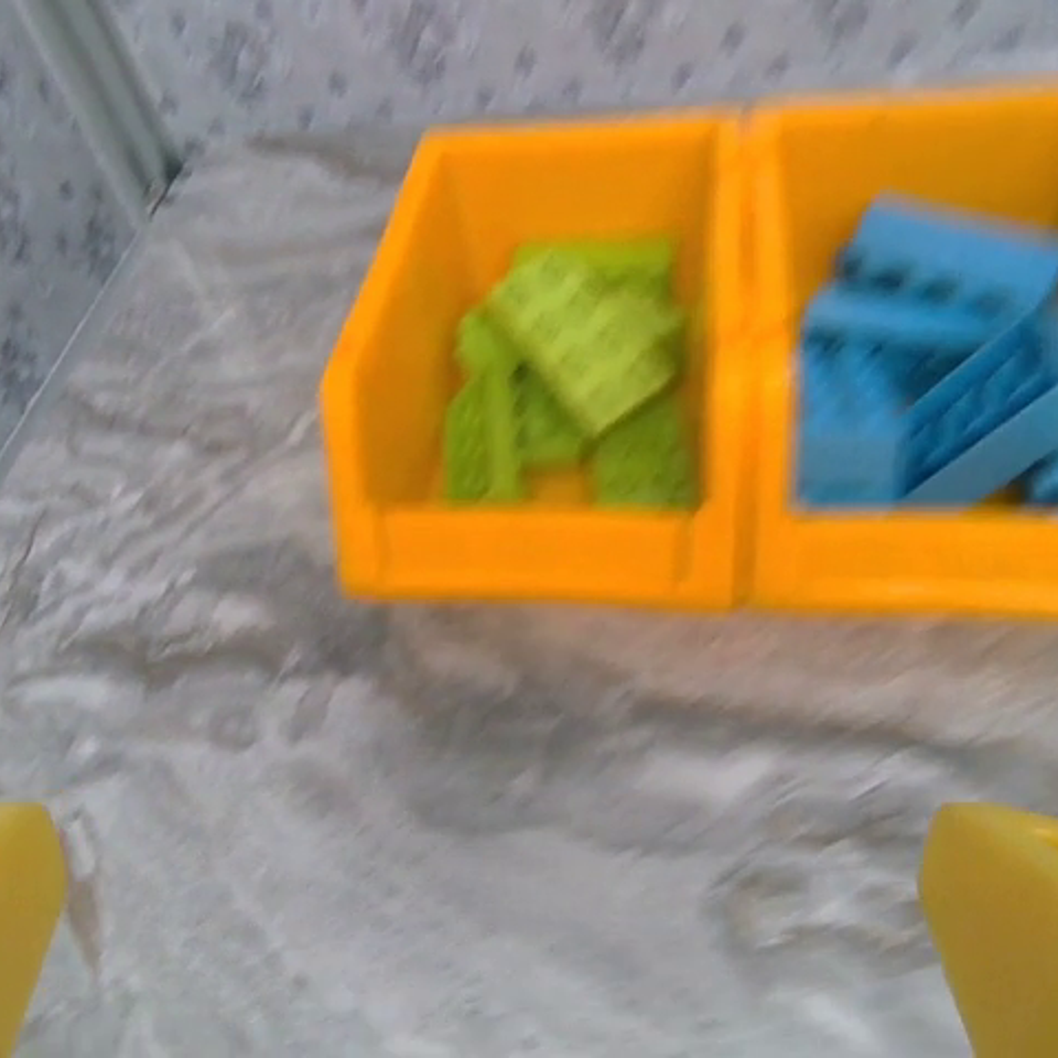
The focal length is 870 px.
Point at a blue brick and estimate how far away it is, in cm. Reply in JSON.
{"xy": [1050, 375], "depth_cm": 23.3}
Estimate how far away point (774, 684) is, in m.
0.255
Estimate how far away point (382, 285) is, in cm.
27.9
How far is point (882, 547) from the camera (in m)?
0.228
